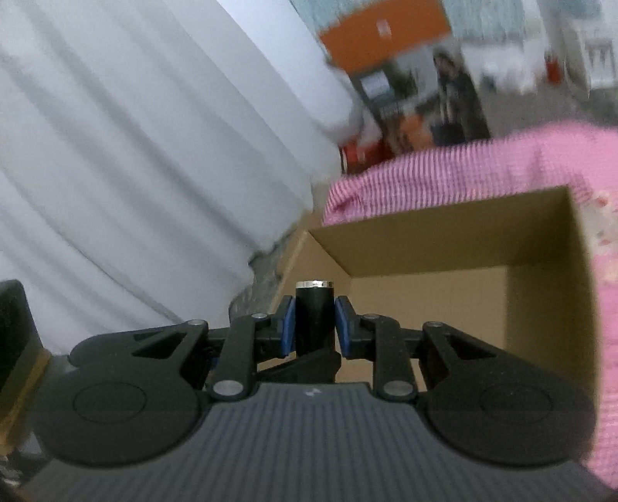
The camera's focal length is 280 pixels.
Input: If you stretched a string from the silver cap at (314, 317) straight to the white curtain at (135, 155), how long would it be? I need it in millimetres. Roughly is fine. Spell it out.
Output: One thousand two hundred thirty-two millimetres.
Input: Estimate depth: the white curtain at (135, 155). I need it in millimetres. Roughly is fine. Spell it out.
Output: One thousand twenty-eight millimetres.
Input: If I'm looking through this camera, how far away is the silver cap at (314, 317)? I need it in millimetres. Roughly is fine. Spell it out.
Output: One hundred twenty-nine millimetres.
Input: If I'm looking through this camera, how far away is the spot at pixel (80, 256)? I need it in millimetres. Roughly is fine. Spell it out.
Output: Eight hundred twenty-five millimetres.
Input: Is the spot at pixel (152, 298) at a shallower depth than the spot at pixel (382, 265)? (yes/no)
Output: No.
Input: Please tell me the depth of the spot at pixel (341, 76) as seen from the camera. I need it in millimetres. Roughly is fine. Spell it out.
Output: One thousand six hundred fifty-six millimetres.
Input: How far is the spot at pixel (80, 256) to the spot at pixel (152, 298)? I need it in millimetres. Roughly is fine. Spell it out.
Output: Three hundred forty-seven millimetres.
